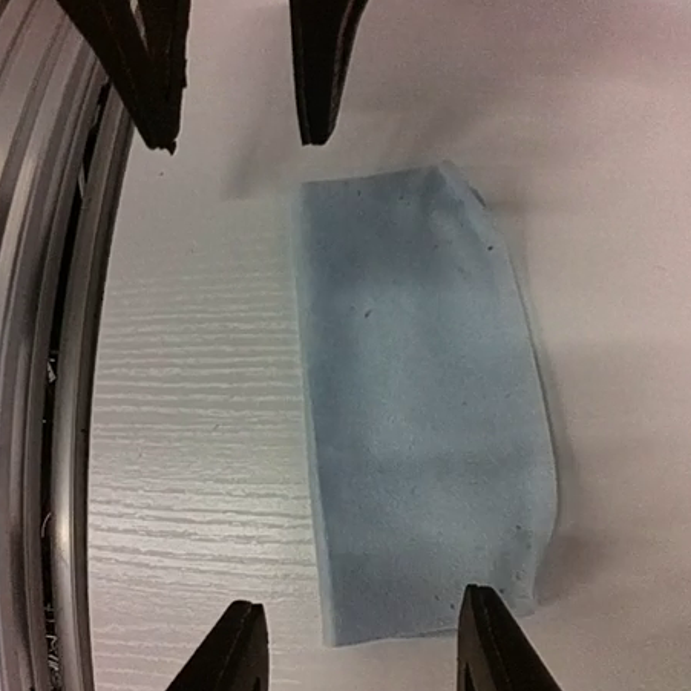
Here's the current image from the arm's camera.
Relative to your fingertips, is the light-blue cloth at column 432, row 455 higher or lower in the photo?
higher
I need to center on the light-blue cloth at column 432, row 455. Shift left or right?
right
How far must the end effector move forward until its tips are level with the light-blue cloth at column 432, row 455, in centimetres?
around 5.9 centimetres
